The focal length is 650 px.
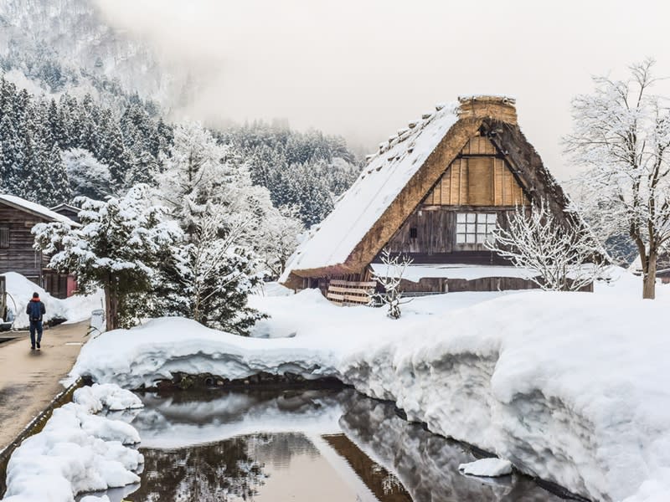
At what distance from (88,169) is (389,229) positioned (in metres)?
55.3

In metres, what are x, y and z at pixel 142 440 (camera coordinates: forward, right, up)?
(10.34, -3.04, -3.00)

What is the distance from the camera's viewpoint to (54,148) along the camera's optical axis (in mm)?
63594

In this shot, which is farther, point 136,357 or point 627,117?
point 627,117

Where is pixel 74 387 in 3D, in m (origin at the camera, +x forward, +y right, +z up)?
(12.17, -4.85, -2.55)

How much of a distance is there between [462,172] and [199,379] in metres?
12.1

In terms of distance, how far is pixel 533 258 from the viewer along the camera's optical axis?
17.5m

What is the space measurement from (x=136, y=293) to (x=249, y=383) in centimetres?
427

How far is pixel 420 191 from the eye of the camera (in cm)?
2120

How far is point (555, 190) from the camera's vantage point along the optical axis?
73.7 feet

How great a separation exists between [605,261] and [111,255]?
1661cm

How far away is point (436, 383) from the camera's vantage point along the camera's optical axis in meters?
10.9

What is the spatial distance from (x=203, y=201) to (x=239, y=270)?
583 inches

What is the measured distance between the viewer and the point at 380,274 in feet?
67.9

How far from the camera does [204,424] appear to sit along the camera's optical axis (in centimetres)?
1165

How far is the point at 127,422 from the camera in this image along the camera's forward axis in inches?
456

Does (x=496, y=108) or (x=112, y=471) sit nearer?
(x=112, y=471)

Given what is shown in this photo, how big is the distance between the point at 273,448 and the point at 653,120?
15.8 m

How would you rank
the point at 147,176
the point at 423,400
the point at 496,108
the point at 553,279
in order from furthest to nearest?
the point at 147,176
the point at 496,108
the point at 553,279
the point at 423,400

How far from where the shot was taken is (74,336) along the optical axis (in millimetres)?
22906

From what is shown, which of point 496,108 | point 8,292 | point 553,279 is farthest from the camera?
point 8,292

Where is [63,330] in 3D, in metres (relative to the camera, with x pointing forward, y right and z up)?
(25.89, -10.75, -3.16)

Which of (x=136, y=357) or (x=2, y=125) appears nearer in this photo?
(x=136, y=357)
